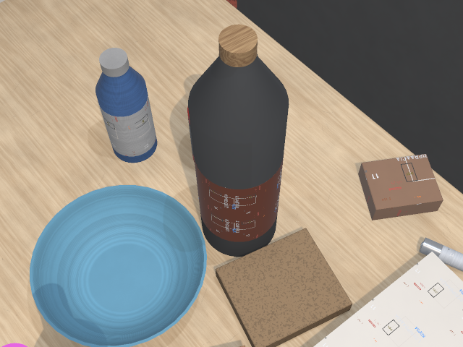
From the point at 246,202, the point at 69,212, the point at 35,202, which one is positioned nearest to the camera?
the point at 246,202

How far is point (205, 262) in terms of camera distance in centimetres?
67.9

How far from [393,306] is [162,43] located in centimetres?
48.2

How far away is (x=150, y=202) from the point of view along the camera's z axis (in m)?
0.734

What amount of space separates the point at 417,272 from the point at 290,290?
5.47 inches

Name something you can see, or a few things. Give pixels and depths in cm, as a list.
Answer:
- box [399, 186]: 74.7 cm

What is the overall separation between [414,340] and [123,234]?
0.340 meters

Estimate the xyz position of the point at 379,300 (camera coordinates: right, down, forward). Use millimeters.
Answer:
(156, 134, 675)

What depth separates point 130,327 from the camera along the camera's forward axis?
2.229 feet

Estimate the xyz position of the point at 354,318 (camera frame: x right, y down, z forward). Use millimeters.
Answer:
(128, 151, 666)

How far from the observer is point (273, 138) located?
0.550m

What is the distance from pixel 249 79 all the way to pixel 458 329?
355 mm

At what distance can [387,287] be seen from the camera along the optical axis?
2.240ft

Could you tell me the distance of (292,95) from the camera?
85.5cm

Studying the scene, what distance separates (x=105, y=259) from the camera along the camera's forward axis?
2.396 ft

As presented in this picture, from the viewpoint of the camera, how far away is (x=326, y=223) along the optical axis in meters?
0.755

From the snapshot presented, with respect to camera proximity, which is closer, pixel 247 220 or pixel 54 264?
pixel 247 220
